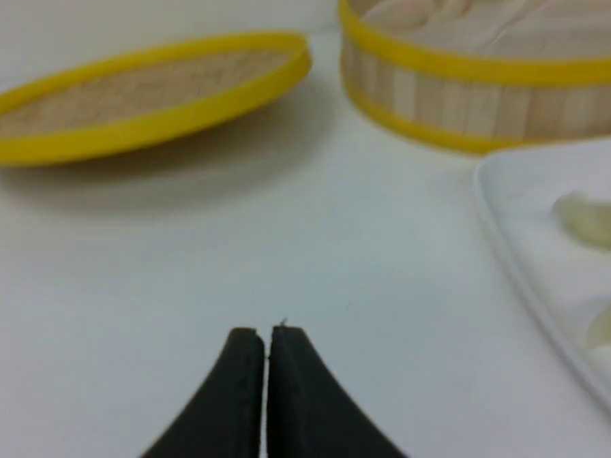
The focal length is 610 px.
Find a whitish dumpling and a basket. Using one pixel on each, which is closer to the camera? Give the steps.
Whitish dumpling: pixel (600, 221), depth: about 32.0 cm
Basket: pixel (470, 104), depth: about 39.2 cm
Compare the depths: 32.0 < 39.2
Closer to the camera: whitish dumpling
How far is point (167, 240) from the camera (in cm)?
38.0
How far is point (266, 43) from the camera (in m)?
0.496
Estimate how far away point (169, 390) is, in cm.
29.3
